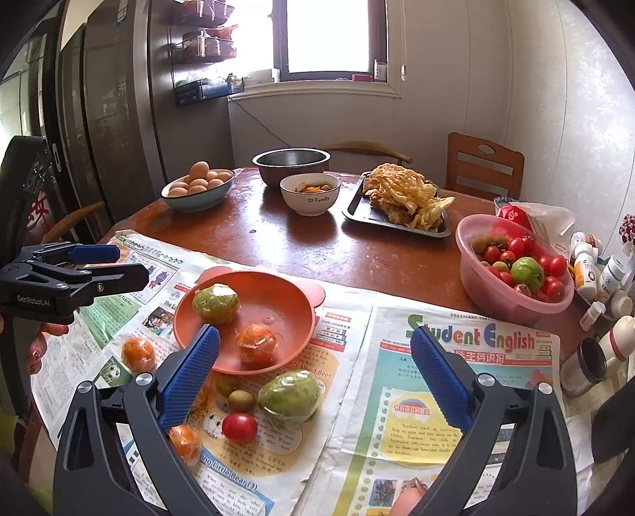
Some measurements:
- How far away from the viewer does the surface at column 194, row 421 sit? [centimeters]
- Around 17.0 cm.
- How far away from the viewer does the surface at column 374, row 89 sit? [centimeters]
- Around 94.4 cm.
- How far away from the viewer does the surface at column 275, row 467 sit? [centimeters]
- Around 14.3 cm.
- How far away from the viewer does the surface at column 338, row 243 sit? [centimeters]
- Around 38.9 cm.
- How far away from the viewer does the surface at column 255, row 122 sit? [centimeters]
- Around 114.6 cm.
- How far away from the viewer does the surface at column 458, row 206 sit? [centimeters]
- Around 51.1 cm.
